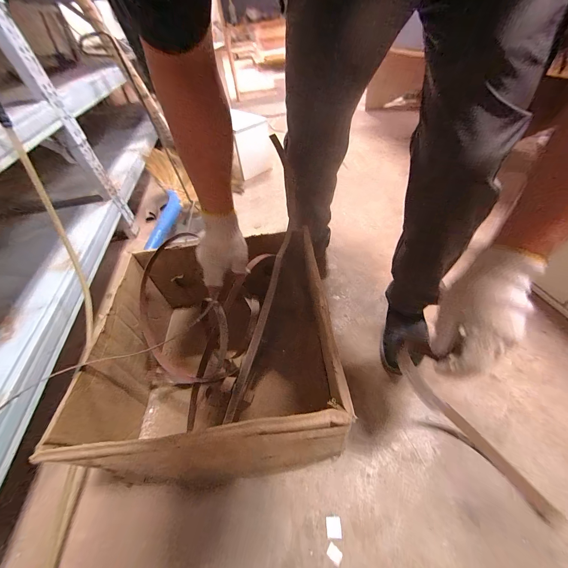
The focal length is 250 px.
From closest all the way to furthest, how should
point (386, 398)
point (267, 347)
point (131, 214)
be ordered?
1. point (386, 398)
2. point (267, 347)
3. point (131, 214)

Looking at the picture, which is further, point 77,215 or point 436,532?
point 77,215

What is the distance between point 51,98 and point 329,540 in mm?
1175

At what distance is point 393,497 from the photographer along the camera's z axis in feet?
1.381

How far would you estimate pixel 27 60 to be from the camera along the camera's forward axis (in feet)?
2.027

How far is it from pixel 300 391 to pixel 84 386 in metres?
0.391

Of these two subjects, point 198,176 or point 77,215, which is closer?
point 198,176

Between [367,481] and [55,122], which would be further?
[55,122]

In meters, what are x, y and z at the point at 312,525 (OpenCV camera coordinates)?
(0.048, 0.396, 0.410)

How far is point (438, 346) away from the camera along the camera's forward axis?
0.319 meters

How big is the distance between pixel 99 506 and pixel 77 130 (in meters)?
0.958

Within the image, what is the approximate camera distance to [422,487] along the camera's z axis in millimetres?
425

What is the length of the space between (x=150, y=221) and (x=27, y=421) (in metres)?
0.801

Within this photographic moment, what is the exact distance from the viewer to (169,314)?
2.278 feet

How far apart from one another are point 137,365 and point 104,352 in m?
0.107

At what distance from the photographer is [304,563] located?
1.254 ft

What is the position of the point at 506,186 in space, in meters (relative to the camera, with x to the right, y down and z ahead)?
(0.278, -0.122, 0.313)

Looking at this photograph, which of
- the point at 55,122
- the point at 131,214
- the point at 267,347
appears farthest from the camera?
the point at 131,214

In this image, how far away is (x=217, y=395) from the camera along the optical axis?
1.796 feet

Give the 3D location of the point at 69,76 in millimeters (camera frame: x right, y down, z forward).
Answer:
(-1203, -1167, 1403)

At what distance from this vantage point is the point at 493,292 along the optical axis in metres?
0.267

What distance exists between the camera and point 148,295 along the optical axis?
593mm

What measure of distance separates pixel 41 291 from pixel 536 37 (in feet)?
3.124
